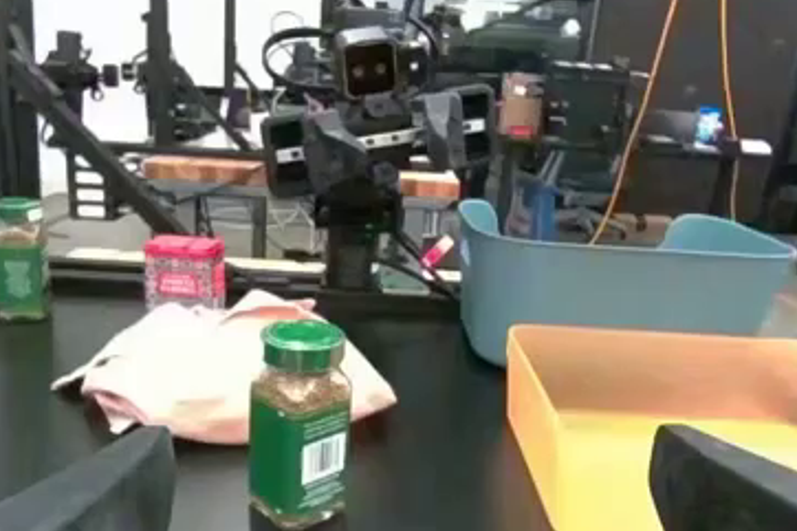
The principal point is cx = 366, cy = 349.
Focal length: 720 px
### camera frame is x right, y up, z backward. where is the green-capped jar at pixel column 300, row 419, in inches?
(-1.2, -1.5, -14.5)

